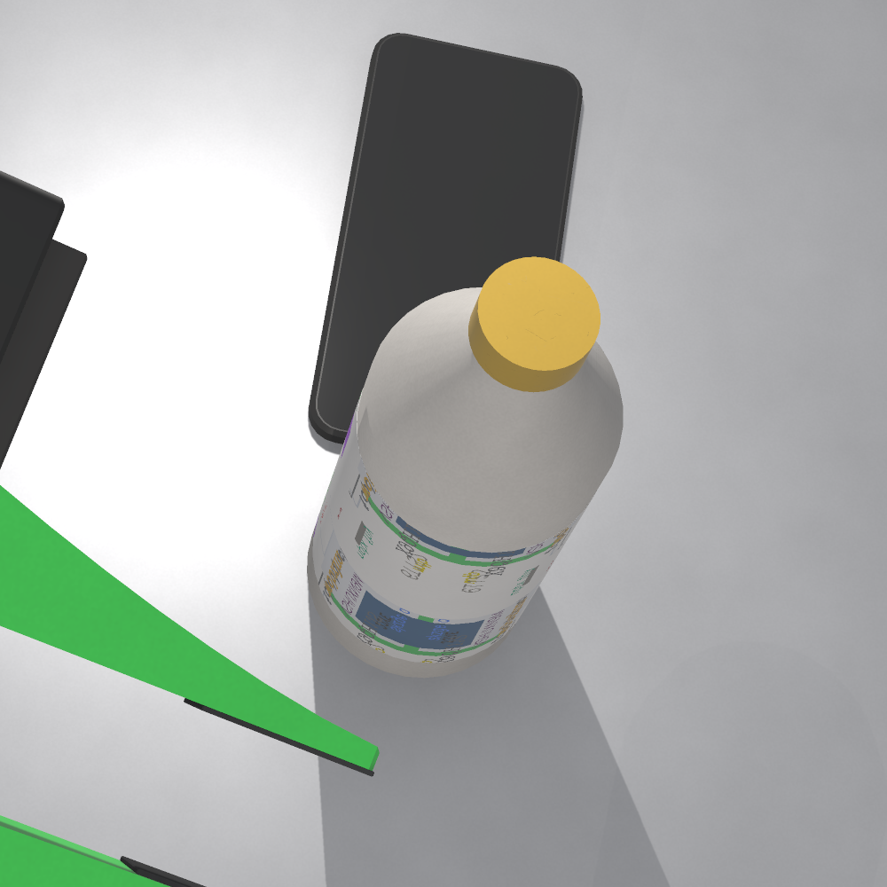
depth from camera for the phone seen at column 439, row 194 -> 84.0 centimetres
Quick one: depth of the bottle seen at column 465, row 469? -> 65.8 centimetres
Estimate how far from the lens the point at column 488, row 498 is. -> 66.2 centimetres
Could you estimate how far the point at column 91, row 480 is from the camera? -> 79.2 centimetres
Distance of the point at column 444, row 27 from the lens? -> 87.3 centimetres
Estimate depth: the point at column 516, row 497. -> 66.2 centimetres
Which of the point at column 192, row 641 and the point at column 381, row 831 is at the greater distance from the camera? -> the point at column 381, row 831
